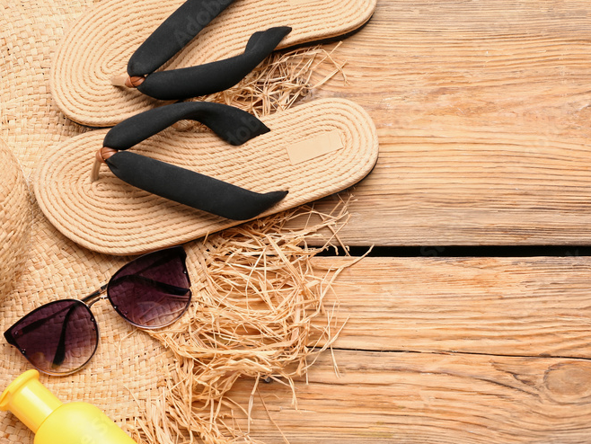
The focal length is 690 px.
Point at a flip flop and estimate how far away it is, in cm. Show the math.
Location: (198, 171)
Edge pixels: (39, 200), (376, 138)
Size in pixels = √((376 − 39)² + (200 − 138)²) = 343 px
Real size ≈ 25.8 cm
Distance from the camera = focal length × real size / size in pixels = 690 × 25.8 / 343 = 51.9 cm
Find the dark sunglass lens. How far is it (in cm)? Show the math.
Location: (57, 336)
Edge pixels: (8, 341), (97, 333)
Size in pixels = √((97 − 8)² + (341 − 333)²) = 89 px
Real size ≈ 6.7 cm
Distance from the camera = focal length × real size / size in pixels = 690 × 6.7 / 89 = 51.9 cm
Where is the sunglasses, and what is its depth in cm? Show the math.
Location: (127, 295)
Edge pixels: (22, 352), (186, 271)
Size in pixels = √((186 − 22)² + (352 − 271)²) = 183 px
Real size ≈ 13.7 cm
Distance from the camera = focal length × real size / size in pixels = 690 × 13.7 / 183 = 51.7 cm
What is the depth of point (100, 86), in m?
0.522
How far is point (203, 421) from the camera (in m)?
0.525
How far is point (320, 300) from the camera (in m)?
0.530
